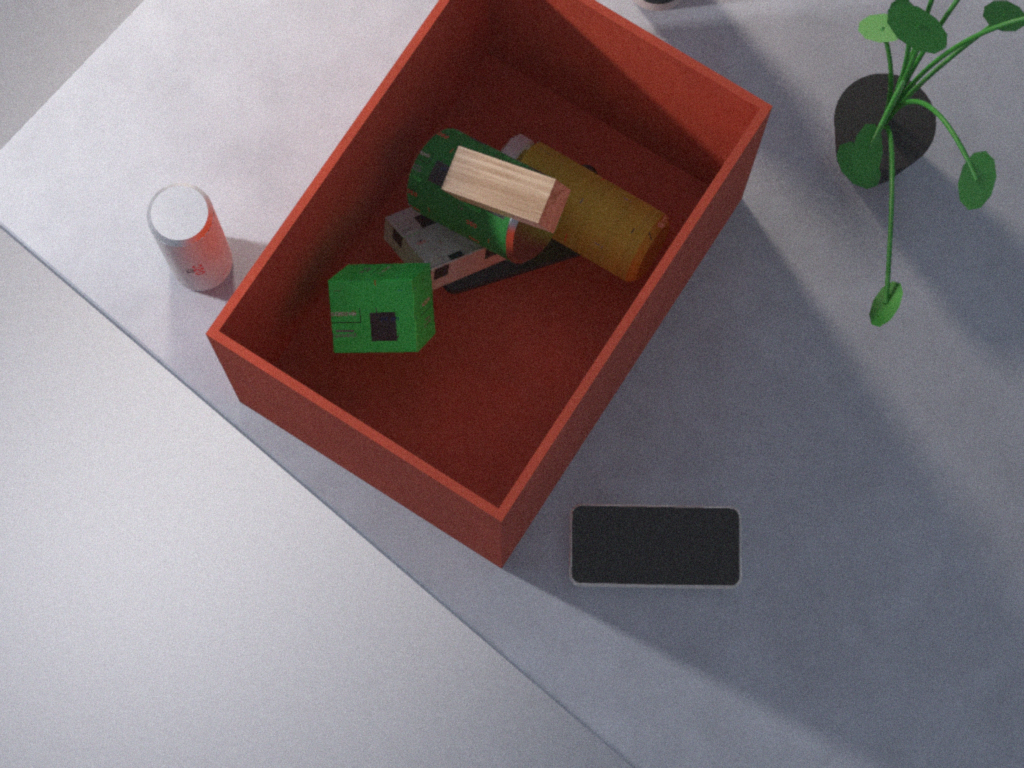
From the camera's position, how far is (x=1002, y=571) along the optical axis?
1808 mm

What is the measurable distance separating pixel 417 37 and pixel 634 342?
0.293 meters

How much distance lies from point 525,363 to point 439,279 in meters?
0.111

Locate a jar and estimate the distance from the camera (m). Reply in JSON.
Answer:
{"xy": [598, 213], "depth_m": 1.780}

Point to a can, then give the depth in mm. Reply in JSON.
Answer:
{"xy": [190, 236], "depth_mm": 1733}

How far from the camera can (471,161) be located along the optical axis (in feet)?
5.560

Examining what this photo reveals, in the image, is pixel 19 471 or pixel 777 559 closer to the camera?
pixel 777 559

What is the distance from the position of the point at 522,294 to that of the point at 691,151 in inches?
7.30

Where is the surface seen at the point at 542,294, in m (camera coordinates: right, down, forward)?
(0.026, -0.076, 1.859)

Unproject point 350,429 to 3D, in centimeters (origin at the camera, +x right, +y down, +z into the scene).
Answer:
(-11.9, 3.4, 162.4)

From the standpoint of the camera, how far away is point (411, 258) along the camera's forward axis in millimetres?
1800

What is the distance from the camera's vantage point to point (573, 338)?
1.850m

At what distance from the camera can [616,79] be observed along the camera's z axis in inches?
70.42

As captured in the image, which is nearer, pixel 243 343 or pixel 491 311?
pixel 243 343

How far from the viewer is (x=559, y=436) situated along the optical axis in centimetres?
162.4

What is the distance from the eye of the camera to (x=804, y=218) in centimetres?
187.9

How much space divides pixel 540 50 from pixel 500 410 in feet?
0.989

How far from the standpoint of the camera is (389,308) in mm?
1730

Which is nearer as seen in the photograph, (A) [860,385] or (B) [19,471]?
(A) [860,385]
